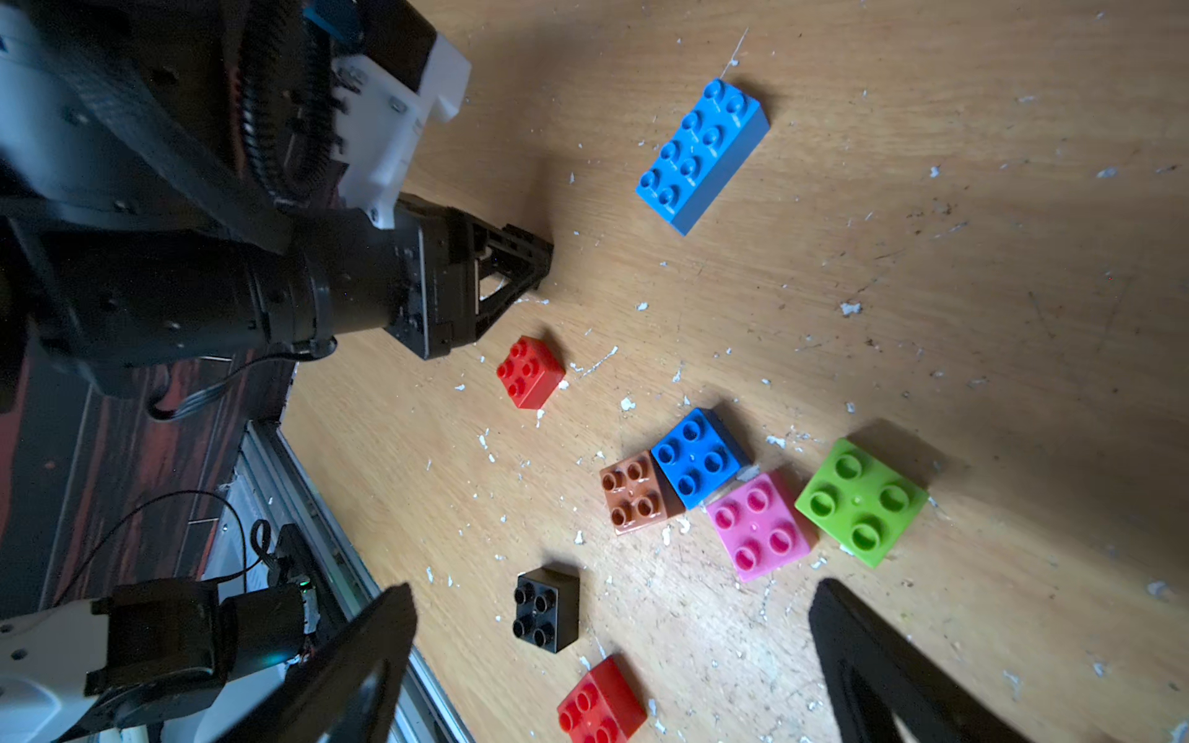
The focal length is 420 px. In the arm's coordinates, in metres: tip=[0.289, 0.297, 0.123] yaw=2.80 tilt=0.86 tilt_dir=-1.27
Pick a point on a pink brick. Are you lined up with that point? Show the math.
Pink brick: pixel (765, 532)
Going straight down, the gripper lands at: (736, 537)
Offset right in the image ≈ 0.012 m
Offset up in the image ≈ 0.003 m
Image right, in the arm's axes = (cos(yaw), sin(yaw)) = (cos(2.80), sin(2.80)) = (-0.942, 0.335)
Image up, in the arm's axes = (-sin(yaw), cos(yaw)) = (-0.335, -0.942)
Move = offset right × image right + offset up × image up = 0.012 × (-0.942, 0.335) + 0.003 × (-0.335, -0.942) = (-0.012, 0.001) m
Target = tip + move = (0.289, 0.297) + (-0.012, 0.001) = (0.277, 0.298) m
Length of the move = √((-0.012)² + 0.001²) = 0.012 m
Lined up (within 0.02 m)? 0.012 < 0.02, so yes
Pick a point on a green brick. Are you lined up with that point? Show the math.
Green brick: pixel (856, 499)
Going straight down, the gripper lands at: (736, 537)
Offset right in the image ≈ 0.045 m
Offset up in the image ≈ 0.018 m
Image right, in the arm's axes = (cos(yaw), sin(yaw)) = (cos(2.80), sin(2.80)) = (-0.942, 0.335)
Image up, in the arm's axes = (-sin(yaw), cos(yaw)) = (-0.335, -0.942)
Move = offset right × image right + offset up × image up = 0.045 × (-0.942, 0.335) + 0.018 × (-0.335, -0.942) = (-0.048, -0.002) m
Target = tip + move = (0.289, 0.297) + (-0.048, -0.002) = (0.241, 0.295) m
Length of the move = √((-0.048)² + (-0.002)²) = 0.048 m
Lined up (within 0.02 m)? 0.048 ≥ 0.02, so no
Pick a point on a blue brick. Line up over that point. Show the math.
Blue brick: pixel (724, 127)
Going straight down, the gripper lands at: (736, 537)
Offset right in the image ≈ 0.004 m
Offset up in the image ≈ 0.177 m
Image right, in the arm's axes = (cos(yaw), sin(yaw)) = (cos(2.80), sin(2.80)) = (-0.942, 0.335)
Image up, in the arm's axes = (-sin(yaw), cos(yaw)) = (-0.335, -0.942)
Move = offset right × image right + offset up × image up = 0.004 × (-0.942, 0.335) + 0.177 × (-0.335, -0.942) = (-0.063, -0.165) m
Target = tip + move = (0.289, 0.297) + (-0.063, -0.165) = (0.226, 0.132) m
Length of the move = √((-0.063)² + (-0.165)²) = 0.177 m
Lined up to begin with (within 0.02 m)? 0.177 ≥ 0.02, so no
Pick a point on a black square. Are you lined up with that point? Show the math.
Black square: pixel (547, 589)
Going straight down, the gripper lands at: (736, 537)
Offset right in the image ≈ -0.107 m
Offset up in the image ≈ -0.037 m
Image right, in the arm's axes = (cos(yaw), sin(yaw)) = (cos(2.80), sin(2.80)) = (-0.942, 0.335)
Image up, in the arm's axes = (-sin(yaw), cos(yaw)) = (-0.335, -0.942)
Move = offset right × image right + offset up × image up = -0.107 × (-0.942, 0.335) + (-0.037) × (-0.335, -0.942) = (0.113, -0.001) m
Target = tip + move = (0.289, 0.297) + (0.113, -0.001) = (0.402, 0.296) m
Length of the move = √(0.113² + (-0.001)²) = 0.113 m
Lined up (within 0.02 m)? 0.113 ≥ 0.02, so no
